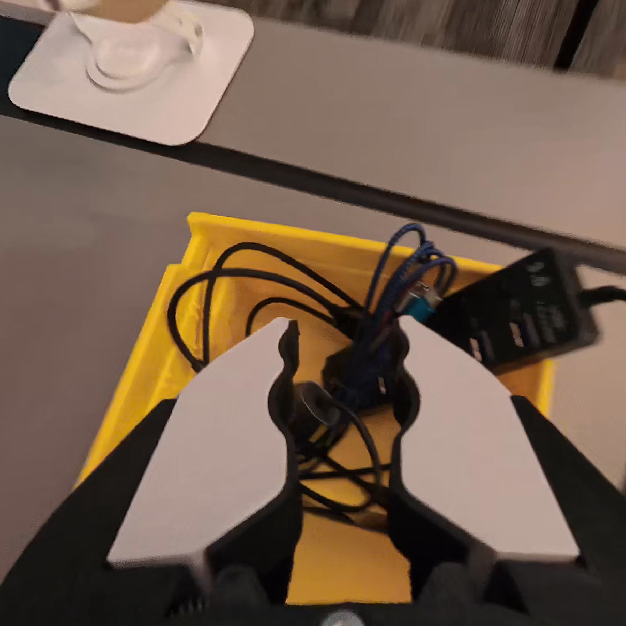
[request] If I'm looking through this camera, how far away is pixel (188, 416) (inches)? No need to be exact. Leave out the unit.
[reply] 4
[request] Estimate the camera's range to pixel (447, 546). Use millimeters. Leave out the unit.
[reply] 62
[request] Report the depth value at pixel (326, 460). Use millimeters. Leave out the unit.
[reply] 276
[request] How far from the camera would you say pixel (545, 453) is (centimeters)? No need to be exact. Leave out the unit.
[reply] 7
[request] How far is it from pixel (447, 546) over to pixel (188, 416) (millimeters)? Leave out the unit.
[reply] 58
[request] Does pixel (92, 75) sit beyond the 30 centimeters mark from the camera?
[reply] Yes.
